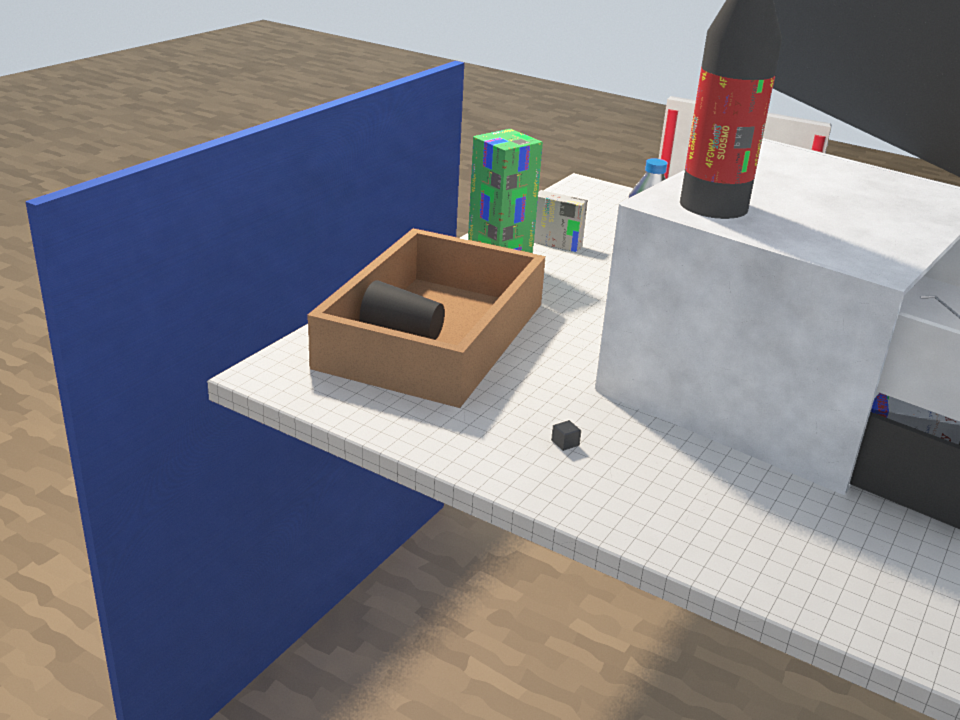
Measured from the camera, the box at pixel (560, 221) is 1.60 metres away.
The camera is separated from the cup at pixel (401, 311) by 1.28 metres.
In this image, the depth of the block at pixel (566, 435) is roughly 1.12 metres.
